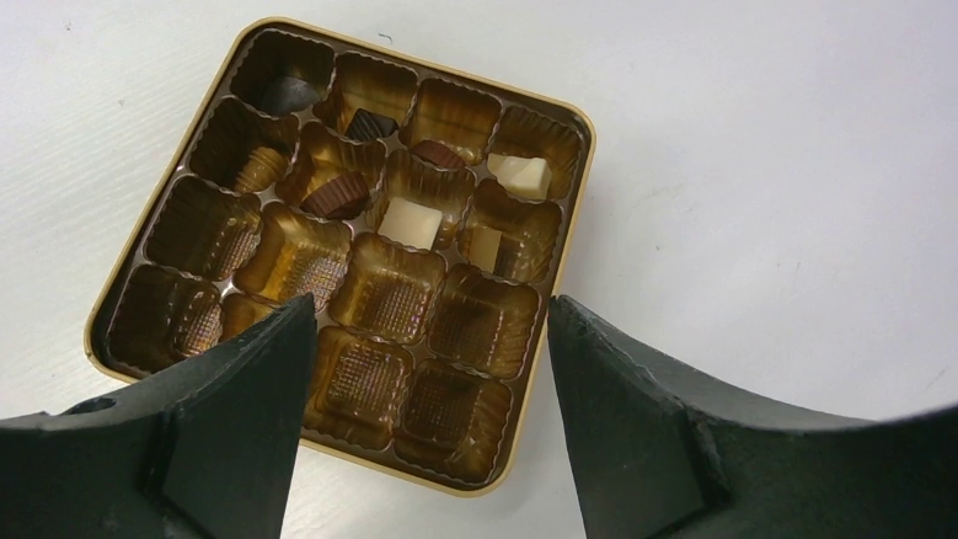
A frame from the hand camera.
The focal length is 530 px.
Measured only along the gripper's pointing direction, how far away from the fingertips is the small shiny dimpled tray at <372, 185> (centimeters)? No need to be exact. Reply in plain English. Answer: The remaining forward travel before the fingers are even with the small shiny dimpled tray at <372, 185> is 11 cm.
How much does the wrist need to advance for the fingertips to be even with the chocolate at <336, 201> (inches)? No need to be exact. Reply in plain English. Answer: The fingertips would draw even with the chocolate at <336, 201> after a forward move of 4 in.
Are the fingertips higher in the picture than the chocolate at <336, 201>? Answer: No.
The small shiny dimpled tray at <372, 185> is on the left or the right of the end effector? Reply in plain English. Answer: The lateral correction needed for the small shiny dimpled tray at <372, 185> is to the left.
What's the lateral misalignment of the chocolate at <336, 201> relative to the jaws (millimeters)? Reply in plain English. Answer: Relative to the jaws, the side-to-side position of the chocolate at <336, 201> is 47 mm to the left.
